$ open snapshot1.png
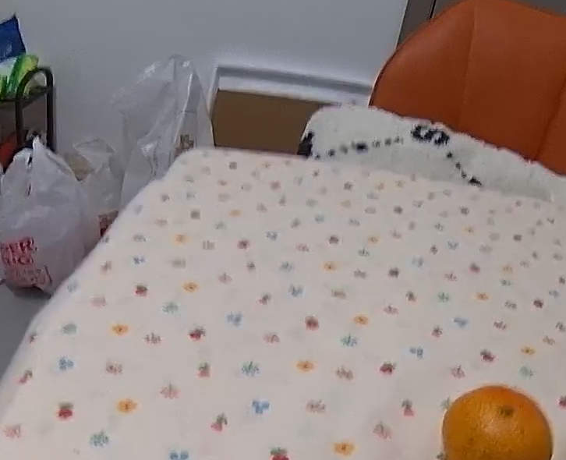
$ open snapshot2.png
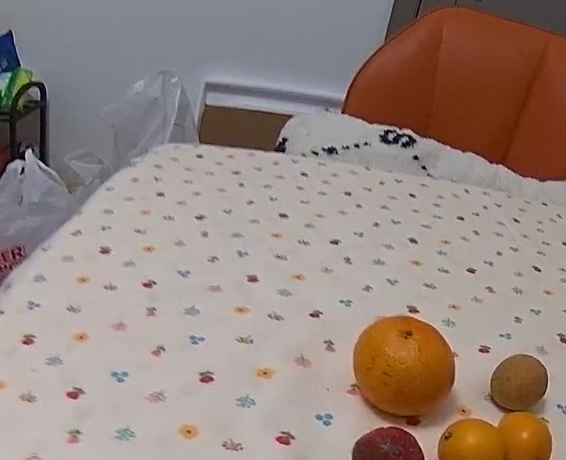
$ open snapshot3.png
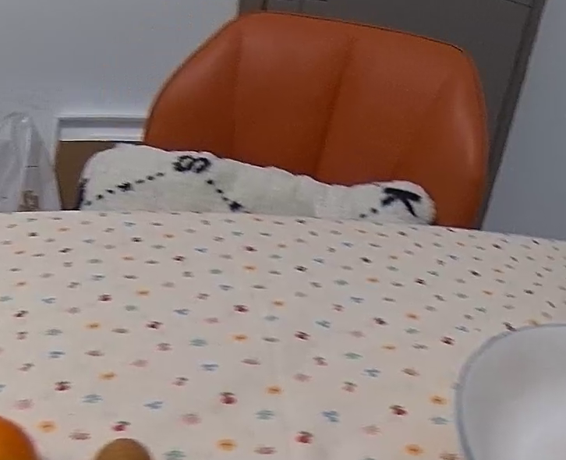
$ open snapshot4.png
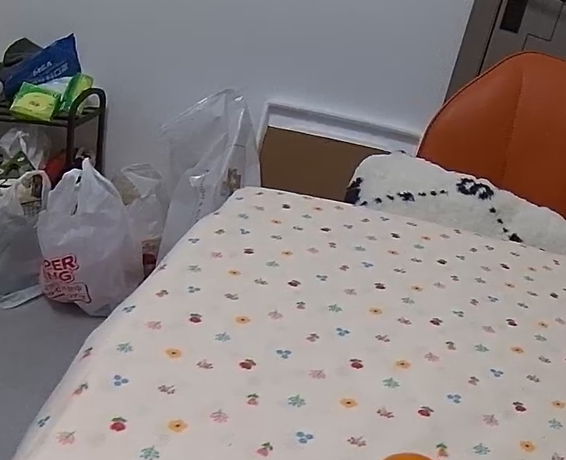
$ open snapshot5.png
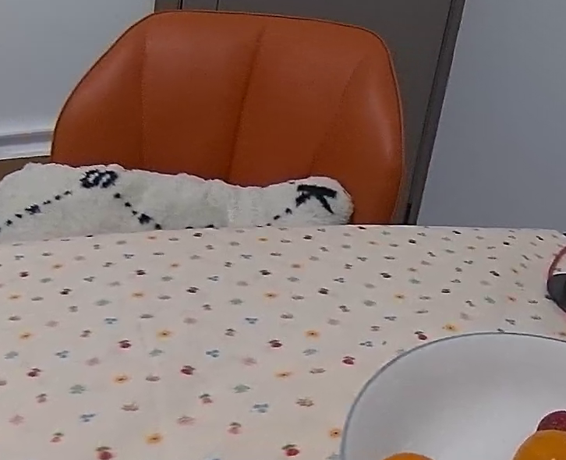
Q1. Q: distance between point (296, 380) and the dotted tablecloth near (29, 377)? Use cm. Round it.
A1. 15 cm.

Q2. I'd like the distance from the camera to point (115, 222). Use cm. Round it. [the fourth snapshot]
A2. 141 cm.

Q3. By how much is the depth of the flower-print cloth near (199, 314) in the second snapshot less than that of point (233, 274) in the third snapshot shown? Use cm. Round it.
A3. 12 cm.

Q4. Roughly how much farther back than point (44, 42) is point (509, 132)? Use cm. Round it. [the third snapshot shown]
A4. 23 cm.

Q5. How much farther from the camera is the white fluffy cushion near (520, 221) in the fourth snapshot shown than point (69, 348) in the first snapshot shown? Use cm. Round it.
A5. 46 cm.

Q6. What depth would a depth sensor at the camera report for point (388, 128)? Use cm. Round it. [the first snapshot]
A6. 74 cm.

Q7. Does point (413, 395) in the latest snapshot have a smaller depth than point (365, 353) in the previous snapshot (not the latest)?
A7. Yes.

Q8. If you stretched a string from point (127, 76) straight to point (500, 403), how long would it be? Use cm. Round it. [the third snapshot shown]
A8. 155 cm.

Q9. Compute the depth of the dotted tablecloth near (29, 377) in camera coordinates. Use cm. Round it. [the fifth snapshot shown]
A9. 29 cm.

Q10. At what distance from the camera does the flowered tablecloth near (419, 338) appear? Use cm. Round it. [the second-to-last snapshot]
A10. 32 cm.

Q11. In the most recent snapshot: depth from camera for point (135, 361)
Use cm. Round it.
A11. 31 cm.

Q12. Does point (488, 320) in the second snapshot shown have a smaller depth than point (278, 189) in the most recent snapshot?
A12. Yes.

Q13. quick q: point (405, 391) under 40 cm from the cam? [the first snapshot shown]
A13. Yes.

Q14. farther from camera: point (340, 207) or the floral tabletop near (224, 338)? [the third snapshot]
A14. Point (340, 207).

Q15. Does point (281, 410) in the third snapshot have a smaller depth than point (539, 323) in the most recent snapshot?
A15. Yes.

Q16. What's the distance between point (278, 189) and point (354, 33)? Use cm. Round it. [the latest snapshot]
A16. 24 cm.

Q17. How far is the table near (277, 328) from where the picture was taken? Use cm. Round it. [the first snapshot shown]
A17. 27 cm.

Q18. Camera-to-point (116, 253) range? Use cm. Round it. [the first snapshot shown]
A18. 32 cm.

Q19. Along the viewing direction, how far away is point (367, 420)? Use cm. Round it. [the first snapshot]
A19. 22 cm.

